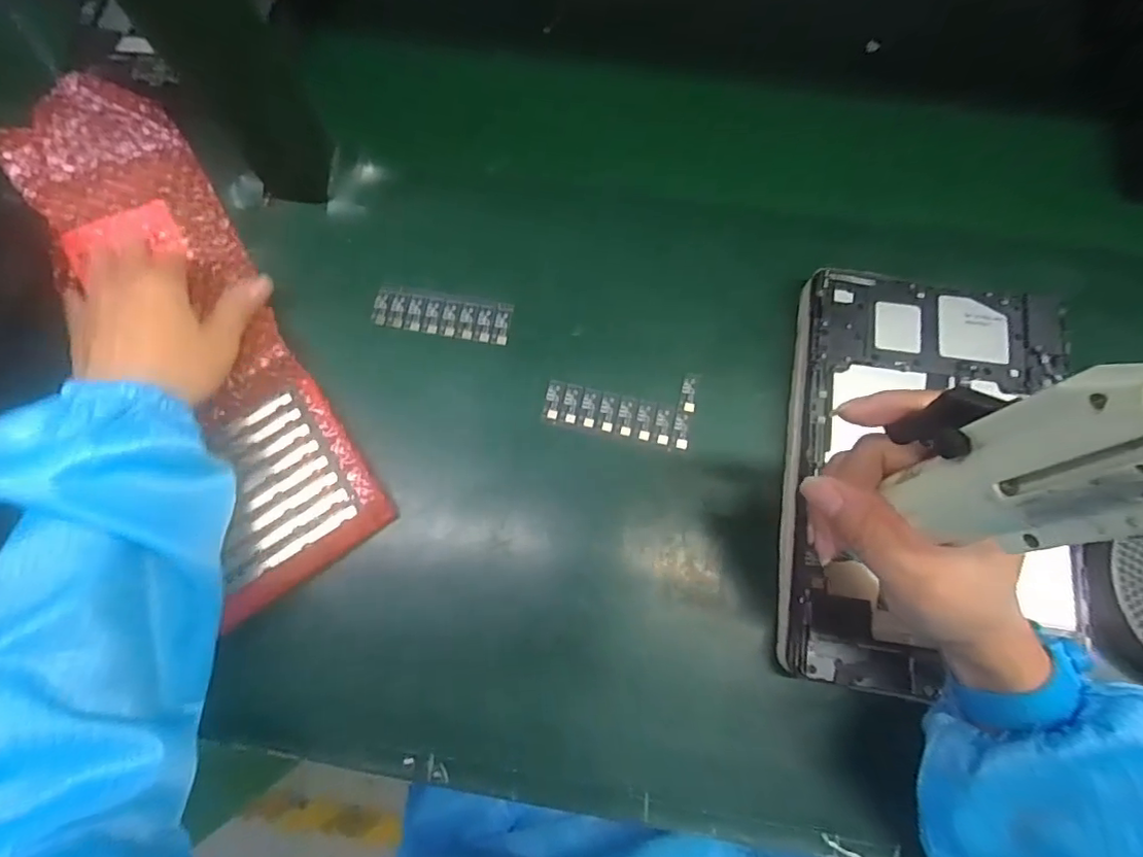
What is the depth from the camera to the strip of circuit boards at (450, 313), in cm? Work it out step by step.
Edge pixels: (372, 305), (510, 326)
Real size parallel to the image plane ~ 9.5 cm
Size in the image = sqrt((510 - 372)**2 + (326 - 305)**2) = 140 px
Focal length ~ 570 px
Depth = focal length * real size / size in the image = 570 * 9.5 / 140 = 38.7 cm
